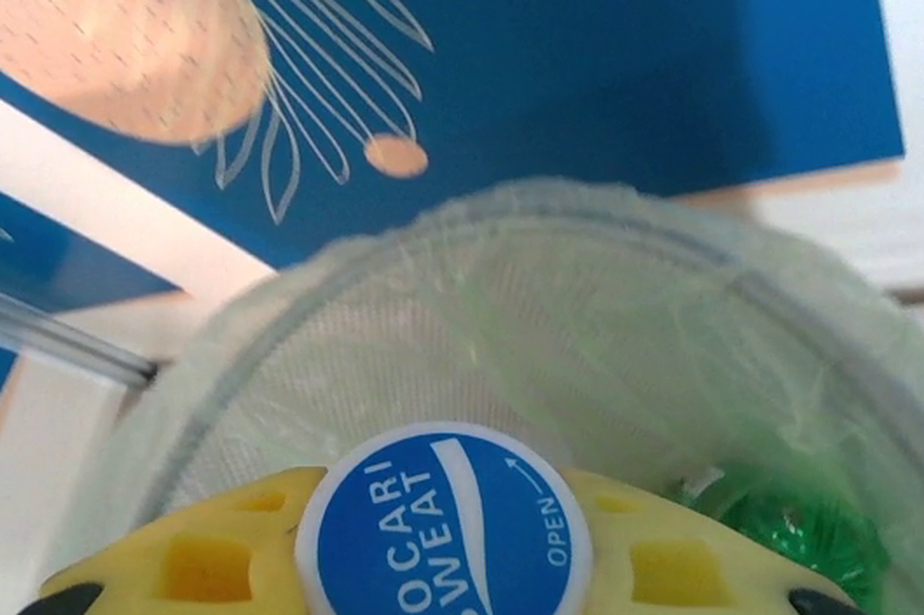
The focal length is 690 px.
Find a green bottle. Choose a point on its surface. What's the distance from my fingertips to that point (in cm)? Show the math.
Where the fingertips would meet: at (443, 509), depth ≈ 9.4 cm
Green bottle: at (804, 525), depth ≈ 24.6 cm
Forward = object depth − fingertip depth = 24.6 − 9.4 = 15.2 cm
Right of the fingertips ≈ 13.3 cm
Down from the fingertips ≈ 6.1 cm
Straight-line distance = √(forward² + right² + down²) = √(15.2² + 13.3² + 6.1²) = 21.1 cm
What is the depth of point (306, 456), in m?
0.273
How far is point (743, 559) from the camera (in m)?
0.066
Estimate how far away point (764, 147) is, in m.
0.313
